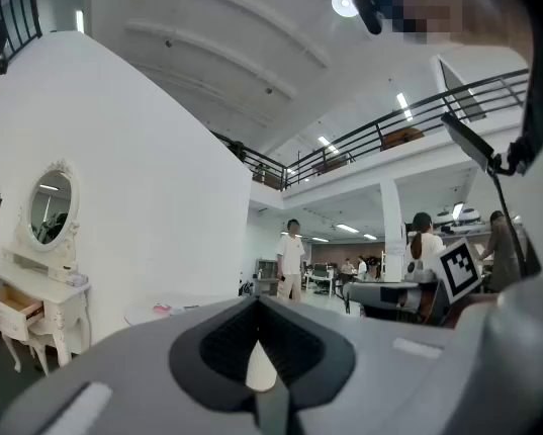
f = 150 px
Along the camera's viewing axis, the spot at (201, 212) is 1.22 meters out.
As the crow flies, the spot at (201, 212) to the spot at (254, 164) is 2.91 meters.
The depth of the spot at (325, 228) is 5.27 meters.
